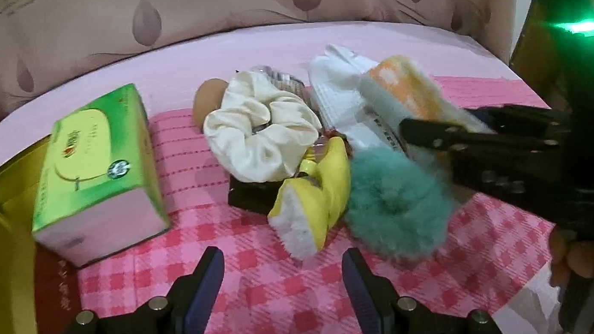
Estimate, in the real 3D scene, the distance from the green box at pixel (99, 201) to the yellow soft toy at pixel (308, 205). Use mm.

About 124 millimeters.

What depth does the camera see the yellow soft toy at in mm?

The camera is 141 millimeters from the yellow soft toy.

Any idea how wide the yellow soft toy is in mm?

Probably around 40 millimeters.

Figure out the length of the yellow soft toy. Use mm.

Around 78 millimeters, longest side.

What's the depth of the teal pompom in this frame in mm?

About 136 millimeters.

